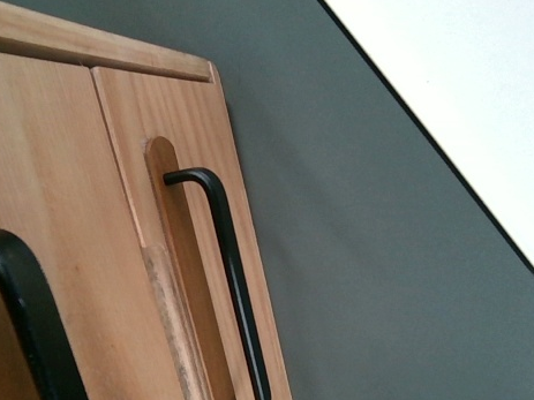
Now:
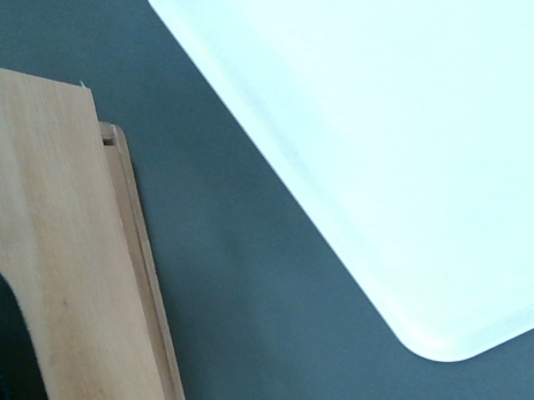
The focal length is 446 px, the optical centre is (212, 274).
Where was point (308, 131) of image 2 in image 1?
[444, 55]
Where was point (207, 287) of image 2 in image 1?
[312, 236]
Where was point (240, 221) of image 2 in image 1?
[355, 162]
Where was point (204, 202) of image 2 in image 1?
[313, 142]
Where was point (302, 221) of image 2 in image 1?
[430, 158]
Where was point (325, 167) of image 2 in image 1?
[463, 95]
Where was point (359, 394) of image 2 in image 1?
[484, 341]
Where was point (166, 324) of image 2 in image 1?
[264, 277]
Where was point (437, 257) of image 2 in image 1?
out of view
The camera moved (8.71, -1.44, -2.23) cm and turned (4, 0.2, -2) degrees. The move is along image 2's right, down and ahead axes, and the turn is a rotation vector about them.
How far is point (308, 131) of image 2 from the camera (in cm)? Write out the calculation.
In image 1: (444, 55)
Lens distortion: small
Corrected for the turn = (444, 55) rotated by (-4, -0.2, 2) degrees = (442, 101)
Shift in x = 442 - 308 = 134 px
Pixels from centre = 442 - 212 = 230 px
Depth = (focal length * move right - pixels from centre * move ahead) / shift = (446 * 8.71 - 230 * (-2.23)) / 134 = (3884.66 - (-512.9)) / 134 = 4397.56 / 134 = 32.8 cm
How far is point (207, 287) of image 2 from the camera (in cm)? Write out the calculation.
In image 1: (312, 236)
Lens distortion: small
Corrected for the turn = (312, 236) rotated by (-4, -0.2, 2) degrees = (311, 271)
Shift in x = 311 - 207 = 104 px
Pixels from centre = 311 - 212 = 99 px
Depth = (focal length * move right - pixels from centre * move ahead) / shift = (446 * 8.71 - 99 * (-2.23)) / 104 = (3884.66 - (-220.77)) / 104 = 4105.43 / 104 = 39.5 cm
